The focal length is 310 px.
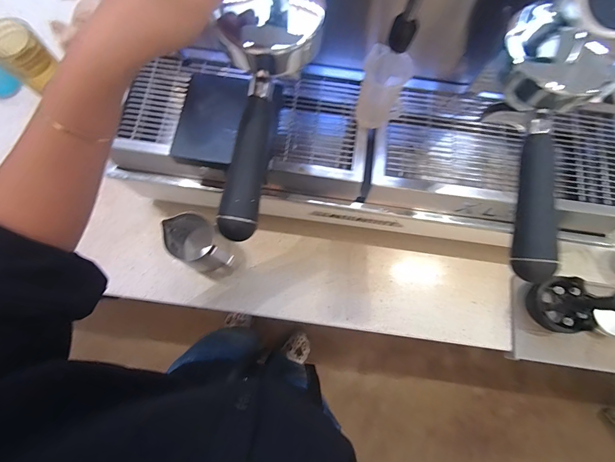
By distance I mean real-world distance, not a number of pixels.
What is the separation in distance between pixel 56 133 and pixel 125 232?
36.5cm

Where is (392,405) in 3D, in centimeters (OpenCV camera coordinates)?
(31.3, 64.3, 114.6)

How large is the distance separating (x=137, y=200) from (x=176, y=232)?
11.9 cm

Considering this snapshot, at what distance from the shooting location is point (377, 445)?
1111 mm

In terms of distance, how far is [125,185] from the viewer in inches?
21.26

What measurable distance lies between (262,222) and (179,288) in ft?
0.580

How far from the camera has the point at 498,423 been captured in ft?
3.732

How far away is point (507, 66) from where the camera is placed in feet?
0.893

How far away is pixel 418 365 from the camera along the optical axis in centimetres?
117.8

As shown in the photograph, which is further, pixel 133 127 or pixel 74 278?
pixel 133 127

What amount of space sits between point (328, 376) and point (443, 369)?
0.437 meters

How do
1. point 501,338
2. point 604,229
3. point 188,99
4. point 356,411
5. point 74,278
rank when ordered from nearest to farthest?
point 74,278
point 188,99
point 604,229
point 501,338
point 356,411

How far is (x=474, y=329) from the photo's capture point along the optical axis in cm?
51.2

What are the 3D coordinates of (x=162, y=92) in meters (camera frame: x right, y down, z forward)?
(-0.197, -0.188, 0.422)

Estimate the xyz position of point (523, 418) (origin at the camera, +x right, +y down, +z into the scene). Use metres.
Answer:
(0.789, 0.683, 1.136)

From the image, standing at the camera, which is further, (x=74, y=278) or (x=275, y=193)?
(x=275, y=193)

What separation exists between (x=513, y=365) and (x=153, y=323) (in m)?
1.457

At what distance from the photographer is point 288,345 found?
1176mm

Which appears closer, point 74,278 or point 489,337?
point 74,278

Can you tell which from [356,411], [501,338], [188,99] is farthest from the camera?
[356,411]

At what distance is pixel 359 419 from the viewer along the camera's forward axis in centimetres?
112.5

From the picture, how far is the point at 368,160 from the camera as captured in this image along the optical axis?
41.0 cm

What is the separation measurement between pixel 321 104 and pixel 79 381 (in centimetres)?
40.1
